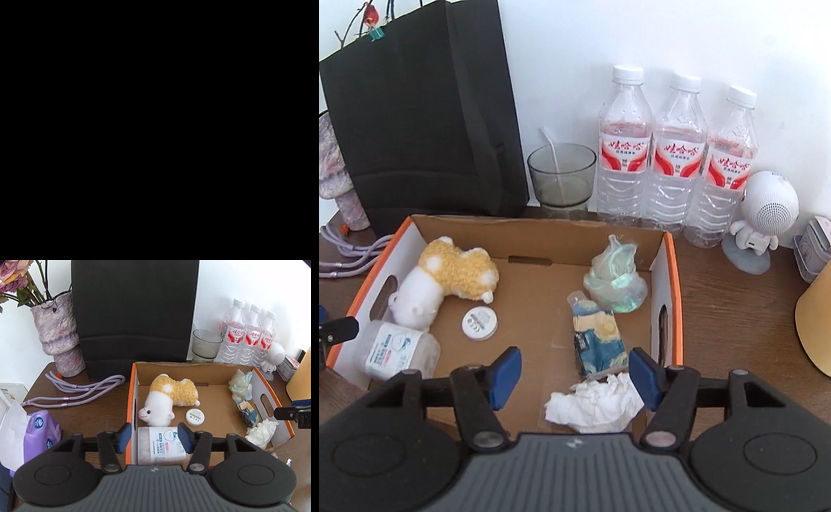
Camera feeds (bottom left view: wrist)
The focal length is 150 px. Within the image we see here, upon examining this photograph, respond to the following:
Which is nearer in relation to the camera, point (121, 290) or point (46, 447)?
point (46, 447)

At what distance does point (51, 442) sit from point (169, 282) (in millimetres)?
359

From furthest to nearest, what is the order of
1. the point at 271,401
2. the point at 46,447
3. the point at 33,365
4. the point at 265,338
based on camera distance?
the point at 33,365, the point at 265,338, the point at 271,401, the point at 46,447

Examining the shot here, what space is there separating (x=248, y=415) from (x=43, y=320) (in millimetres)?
512

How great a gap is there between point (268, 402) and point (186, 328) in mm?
271

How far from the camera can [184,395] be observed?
0.290 meters

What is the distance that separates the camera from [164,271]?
7.57 inches

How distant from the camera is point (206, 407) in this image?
1.051 ft

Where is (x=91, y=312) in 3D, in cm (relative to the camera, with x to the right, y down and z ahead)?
(-13.1, -16.0, 25.0)

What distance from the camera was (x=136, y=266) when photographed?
189 millimetres

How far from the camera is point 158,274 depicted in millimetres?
198

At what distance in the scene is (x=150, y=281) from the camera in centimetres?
20.8

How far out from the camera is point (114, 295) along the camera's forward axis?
22.8 cm

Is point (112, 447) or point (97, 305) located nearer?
point (112, 447)

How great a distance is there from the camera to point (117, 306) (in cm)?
24.6

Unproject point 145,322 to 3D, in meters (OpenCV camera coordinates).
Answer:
(-0.020, -0.136, 0.269)

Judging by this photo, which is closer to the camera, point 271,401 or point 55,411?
point 271,401

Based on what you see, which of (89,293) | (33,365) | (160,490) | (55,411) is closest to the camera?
(160,490)

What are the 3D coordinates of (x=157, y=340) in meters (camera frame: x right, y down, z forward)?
(0.005, -0.105, 0.297)

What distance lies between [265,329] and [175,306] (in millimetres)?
299

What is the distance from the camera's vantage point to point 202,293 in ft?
0.993

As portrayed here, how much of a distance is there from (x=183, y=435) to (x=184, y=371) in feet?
0.785

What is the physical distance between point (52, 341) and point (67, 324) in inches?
2.21
